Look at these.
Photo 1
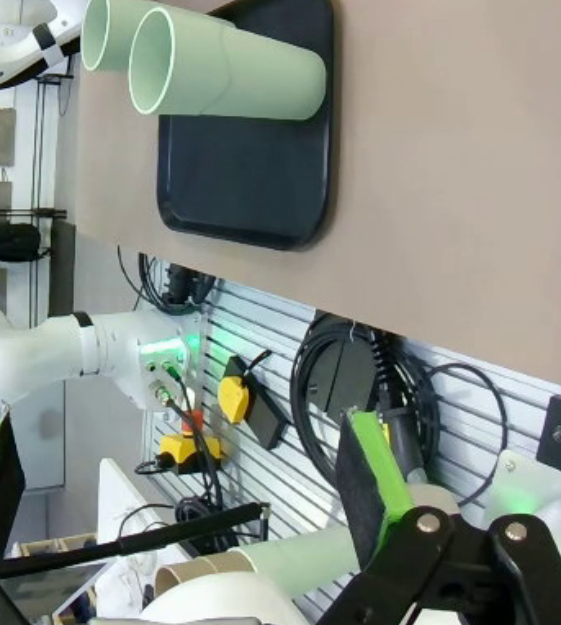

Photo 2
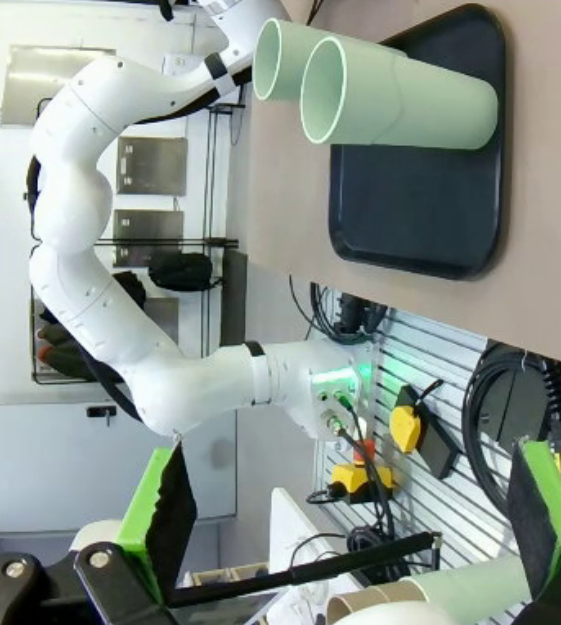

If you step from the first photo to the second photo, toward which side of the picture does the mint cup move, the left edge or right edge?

Right edge

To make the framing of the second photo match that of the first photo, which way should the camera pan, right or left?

Right

